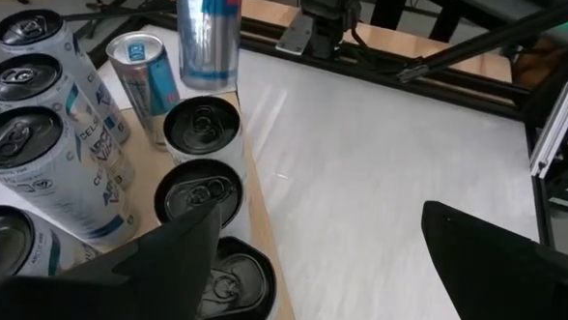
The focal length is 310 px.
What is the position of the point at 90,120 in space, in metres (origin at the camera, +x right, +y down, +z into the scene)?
(-0.173, -0.035, 0.280)

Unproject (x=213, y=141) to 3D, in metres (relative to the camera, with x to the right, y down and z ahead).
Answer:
(-0.048, -0.013, 0.214)

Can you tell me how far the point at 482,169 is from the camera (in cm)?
45.4

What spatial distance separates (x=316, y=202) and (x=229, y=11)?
0.836ft

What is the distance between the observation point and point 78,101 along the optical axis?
0.269m

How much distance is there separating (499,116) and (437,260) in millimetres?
536

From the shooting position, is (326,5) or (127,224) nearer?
(127,224)

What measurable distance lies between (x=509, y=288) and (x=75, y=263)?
227 mm

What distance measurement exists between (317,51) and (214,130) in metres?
0.387

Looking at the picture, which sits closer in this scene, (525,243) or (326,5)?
(525,243)

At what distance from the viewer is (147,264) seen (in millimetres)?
64

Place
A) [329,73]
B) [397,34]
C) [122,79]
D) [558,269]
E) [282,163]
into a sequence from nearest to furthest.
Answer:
[558,269] → [122,79] → [282,163] → [329,73] → [397,34]

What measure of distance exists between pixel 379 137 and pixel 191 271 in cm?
43.6

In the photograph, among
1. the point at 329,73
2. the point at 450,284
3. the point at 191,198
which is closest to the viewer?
the point at 450,284

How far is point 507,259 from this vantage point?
6.7 cm

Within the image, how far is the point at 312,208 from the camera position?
0.409 m

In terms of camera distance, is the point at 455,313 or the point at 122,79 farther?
the point at 455,313

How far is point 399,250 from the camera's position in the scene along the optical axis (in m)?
0.382

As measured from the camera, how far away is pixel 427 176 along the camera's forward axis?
44.4 centimetres

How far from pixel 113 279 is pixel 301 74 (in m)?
0.528

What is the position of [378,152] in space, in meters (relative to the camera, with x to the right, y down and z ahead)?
(0.141, -0.012, 0.464)

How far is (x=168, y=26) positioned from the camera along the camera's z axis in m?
0.603

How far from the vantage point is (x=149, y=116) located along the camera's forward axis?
334 mm
